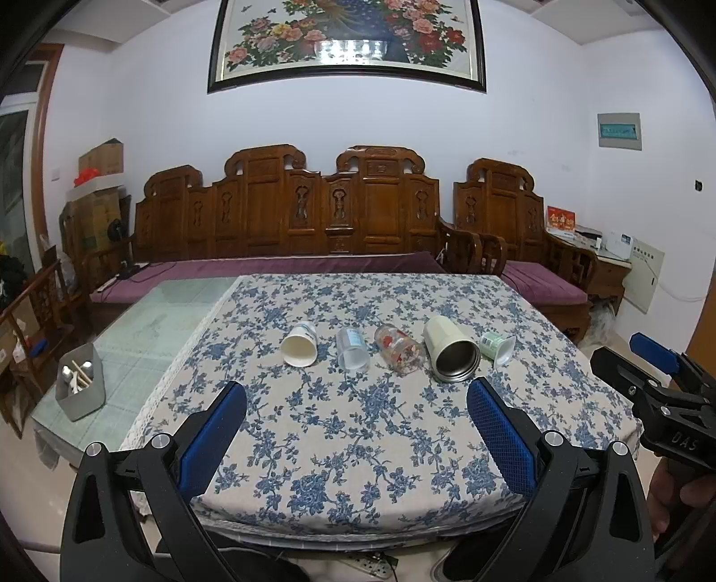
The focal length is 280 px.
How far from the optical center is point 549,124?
1295 millimetres

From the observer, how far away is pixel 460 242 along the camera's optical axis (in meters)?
1.19

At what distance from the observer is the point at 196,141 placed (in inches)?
52.87

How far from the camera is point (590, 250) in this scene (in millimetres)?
1145

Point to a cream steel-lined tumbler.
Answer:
(450,349)

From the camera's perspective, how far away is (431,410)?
418 millimetres

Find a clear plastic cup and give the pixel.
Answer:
(352,349)

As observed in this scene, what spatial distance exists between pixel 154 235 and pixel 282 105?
3.990 ft

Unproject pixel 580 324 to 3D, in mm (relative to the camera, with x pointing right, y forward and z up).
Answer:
(1234, 1154, -113)

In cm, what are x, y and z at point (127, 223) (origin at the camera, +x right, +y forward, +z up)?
(-173.3, 145.9, 60.8)

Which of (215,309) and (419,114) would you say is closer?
(215,309)

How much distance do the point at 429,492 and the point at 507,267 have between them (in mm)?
1362

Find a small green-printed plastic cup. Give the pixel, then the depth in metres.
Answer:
(497, 347), 0.489 metres

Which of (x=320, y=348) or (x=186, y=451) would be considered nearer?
(x=186, y=451)

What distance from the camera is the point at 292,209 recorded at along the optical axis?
1.50 meters

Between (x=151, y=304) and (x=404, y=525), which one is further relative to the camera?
(x=151, y=304)

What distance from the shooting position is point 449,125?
1.37 metres

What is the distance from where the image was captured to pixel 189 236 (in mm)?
1511

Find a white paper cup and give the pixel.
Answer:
[300,345]

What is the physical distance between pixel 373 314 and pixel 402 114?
1.35 metres

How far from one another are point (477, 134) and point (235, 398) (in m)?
1.88

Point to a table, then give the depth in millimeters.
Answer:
(313, 448), 350 millimeters
